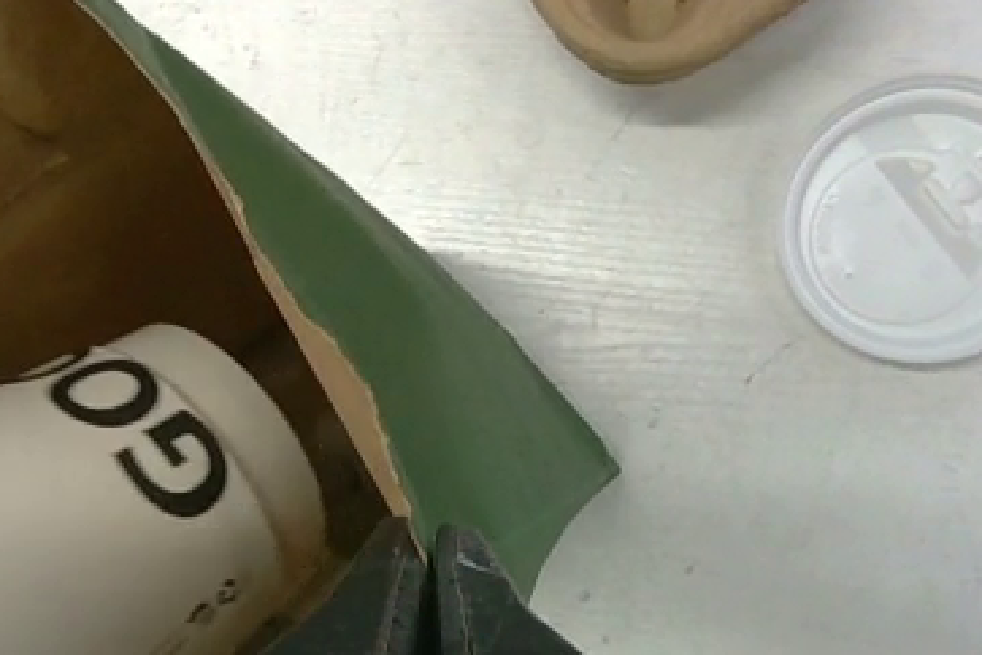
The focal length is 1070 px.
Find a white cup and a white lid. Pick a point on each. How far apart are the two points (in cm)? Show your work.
White cup: at (58, 550), depth ≈ 16.5 cm
White lid: at (929, 228), depth ≈ 35.6 cm
Offset across the image ≈ 23.8 cm
Depth offset = 35.6 - 16.5 = 19.1 cm
Total distance = √(offset across the image² + depth offset²) = √(23.8² + 19.1²) = 30.5 cm
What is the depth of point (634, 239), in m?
0.380
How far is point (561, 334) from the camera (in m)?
0.384
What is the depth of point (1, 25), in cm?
16.2
